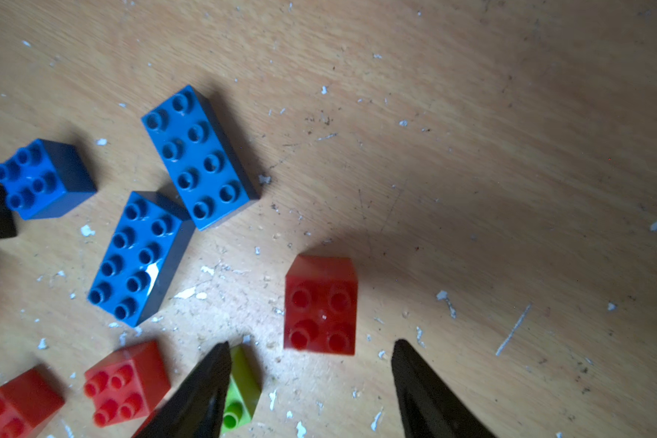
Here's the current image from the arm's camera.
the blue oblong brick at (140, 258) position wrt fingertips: Left: 9cm, up: 1cm, forward: 4cm.
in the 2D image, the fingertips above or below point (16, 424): Above.
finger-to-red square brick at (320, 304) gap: 2cm.
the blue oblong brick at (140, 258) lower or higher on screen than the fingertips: Higher.
